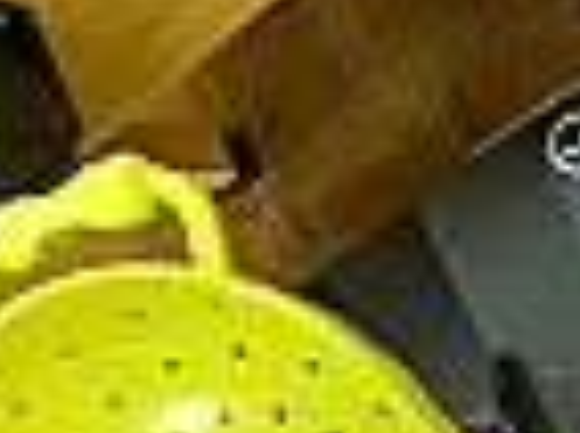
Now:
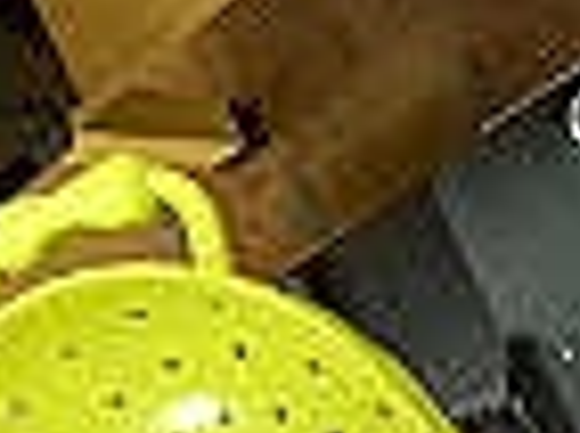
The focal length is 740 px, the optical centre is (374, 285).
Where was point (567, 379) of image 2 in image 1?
[551, 395]
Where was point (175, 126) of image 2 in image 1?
[172, 159]
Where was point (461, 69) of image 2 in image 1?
[445, 101]
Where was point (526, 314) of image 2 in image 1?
[511, 334]
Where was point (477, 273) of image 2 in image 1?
[462, 294]
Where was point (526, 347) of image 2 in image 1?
[512, 365]
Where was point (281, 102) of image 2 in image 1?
[273, 133]
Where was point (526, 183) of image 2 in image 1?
[509, 209]
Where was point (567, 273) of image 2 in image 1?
[549, 294]
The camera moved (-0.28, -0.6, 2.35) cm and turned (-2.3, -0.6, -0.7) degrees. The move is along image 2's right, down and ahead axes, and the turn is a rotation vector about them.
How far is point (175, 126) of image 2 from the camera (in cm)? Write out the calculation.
In image 1: (172, 159)
Lens distortion: small
Corrected for the turn = (172, 159) rotated by (2.3, 0.6, 0.7) degrees = (181, 126)
Disparity in x = 181 - 175 = 6 px, too small to triangulate
Depth by eye: about 99.5 cm
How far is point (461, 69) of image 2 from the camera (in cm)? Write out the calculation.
In image 1: (445, 101)
Lens distortion: small
Corrected for the turn = (445, 101) rotated by (2.3, 0.6, 0.7) degrees = (456, 70)
Disparity in x = 456 - 461 = -5 px, too small to triangulate
Depth by eye: about 97.6 cm
